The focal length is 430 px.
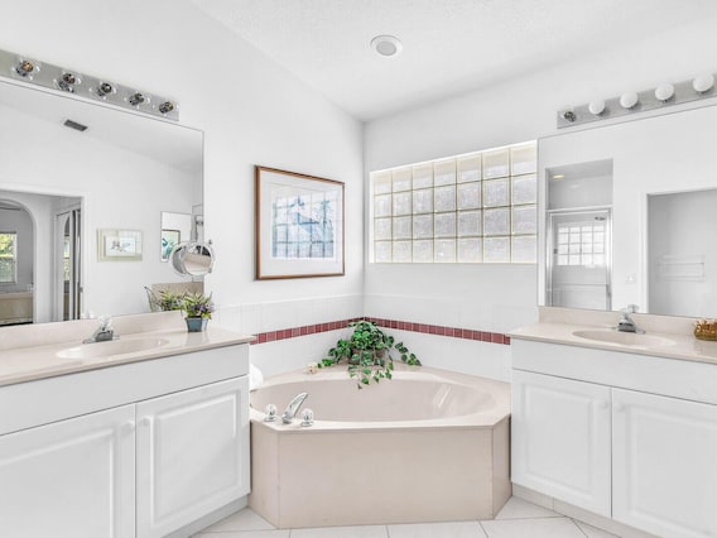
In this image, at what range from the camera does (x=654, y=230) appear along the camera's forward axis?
220 cm

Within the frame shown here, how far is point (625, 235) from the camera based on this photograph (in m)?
2.28

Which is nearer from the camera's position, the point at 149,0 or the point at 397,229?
the point at 149,0

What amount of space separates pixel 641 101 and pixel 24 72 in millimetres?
2983

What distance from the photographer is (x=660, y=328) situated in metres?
2.18

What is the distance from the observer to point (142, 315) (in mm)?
2272

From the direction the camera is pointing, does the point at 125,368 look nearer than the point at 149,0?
Yes

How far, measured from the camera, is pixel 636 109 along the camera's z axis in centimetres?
225

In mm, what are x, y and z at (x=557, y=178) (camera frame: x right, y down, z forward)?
(1191, -540, 2550)

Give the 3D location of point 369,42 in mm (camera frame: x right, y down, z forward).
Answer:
(64, -1336, 2521)

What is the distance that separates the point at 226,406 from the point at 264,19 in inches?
83.5

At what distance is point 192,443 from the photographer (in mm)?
1911

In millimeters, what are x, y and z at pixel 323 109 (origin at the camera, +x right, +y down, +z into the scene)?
(-259, -1194, 3200)

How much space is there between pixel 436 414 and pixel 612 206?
1611 millimetres

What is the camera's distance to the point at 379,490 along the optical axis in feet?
6.68

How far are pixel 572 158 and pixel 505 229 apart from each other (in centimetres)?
57

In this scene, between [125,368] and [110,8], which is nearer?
[125,368]

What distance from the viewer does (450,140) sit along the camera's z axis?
3022 mm

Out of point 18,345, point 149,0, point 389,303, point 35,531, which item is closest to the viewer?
point 35,531

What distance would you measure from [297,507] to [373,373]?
1105 mm

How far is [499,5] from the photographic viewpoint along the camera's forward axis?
2.13 metres

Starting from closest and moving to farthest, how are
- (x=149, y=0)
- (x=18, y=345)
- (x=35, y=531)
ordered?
(x=35, y=531), (x=18, y=345), (x=149, y=0)

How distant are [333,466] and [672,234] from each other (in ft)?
6.69
